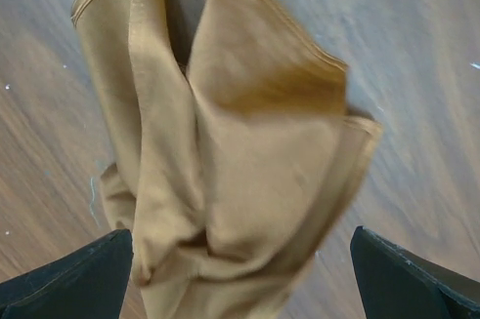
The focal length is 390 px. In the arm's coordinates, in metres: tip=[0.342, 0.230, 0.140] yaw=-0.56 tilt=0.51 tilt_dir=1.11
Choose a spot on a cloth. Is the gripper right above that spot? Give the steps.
Cloth: at (243, 152)
Spot straight below the gripper: (248, 178)
Offset right in the picture ≈ -0.003 m
Offset up in the picture ≈ 0.014 m
Picture right, in the arm's axes = (cos(yaw), sin(yaw)) = (cos(-0.56), sin(-0.56)) = (0.847, -0.531)
Picture up, in the arm's axes = (-sin(yaw), cos(yaw)) = (0.531, 0.847)
Move = offset right × picture right + offset up × picture up = -0.003 × (0.847, -0.531) + 0.014 × (0.531, 0.847) = (0.005, 0.013) m
Target = tip + move = (0.342, 0.230) + (0.005, 0.013) = (0.347, 0.243) m
Distance to move = √(0.005² + 0.013²) = 0.014 m
Lined up (within 0.02 m)? 0.014 < 0.02, so yes
